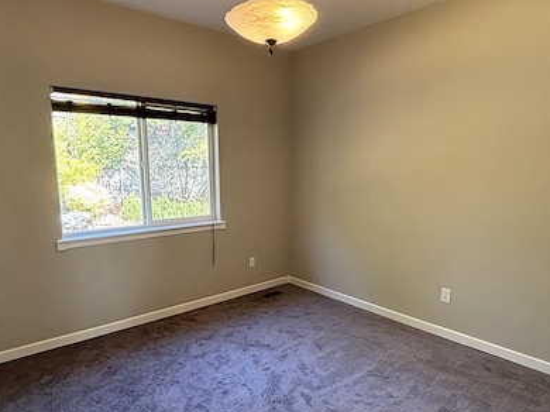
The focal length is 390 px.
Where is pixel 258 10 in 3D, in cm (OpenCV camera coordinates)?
(-8, -88, 179)

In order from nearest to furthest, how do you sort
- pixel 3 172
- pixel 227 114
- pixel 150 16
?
1. pixel 3 172
2. pixel 150 16
3. pixel 227 114

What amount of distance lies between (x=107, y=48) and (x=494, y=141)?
117 inches

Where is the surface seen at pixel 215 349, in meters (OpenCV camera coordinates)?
(-0.47, 1.12, 2.94)

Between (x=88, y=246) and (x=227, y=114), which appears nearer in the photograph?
(x=88, y=246)

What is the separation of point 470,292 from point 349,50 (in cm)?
239

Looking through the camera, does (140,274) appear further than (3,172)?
Yes

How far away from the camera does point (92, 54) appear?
297 centimetres

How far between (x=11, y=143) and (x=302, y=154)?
2.68 m

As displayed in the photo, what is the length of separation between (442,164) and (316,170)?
135cm

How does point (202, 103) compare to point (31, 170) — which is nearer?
point (31, 170)

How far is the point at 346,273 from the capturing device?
12.9ft

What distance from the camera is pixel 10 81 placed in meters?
2.63

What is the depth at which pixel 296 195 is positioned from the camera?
14.5 feet

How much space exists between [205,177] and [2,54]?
1.82 metres

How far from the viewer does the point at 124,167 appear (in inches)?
129

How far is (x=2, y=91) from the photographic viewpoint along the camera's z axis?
2.60 metres

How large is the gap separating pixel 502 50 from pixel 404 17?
2.86ft

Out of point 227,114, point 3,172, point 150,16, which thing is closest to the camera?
point 3,172

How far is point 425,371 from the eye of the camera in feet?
8.69

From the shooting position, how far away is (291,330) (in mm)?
3275

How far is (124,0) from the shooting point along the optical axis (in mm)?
3000

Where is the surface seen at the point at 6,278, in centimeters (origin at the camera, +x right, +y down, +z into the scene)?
(-191, 52, 268)
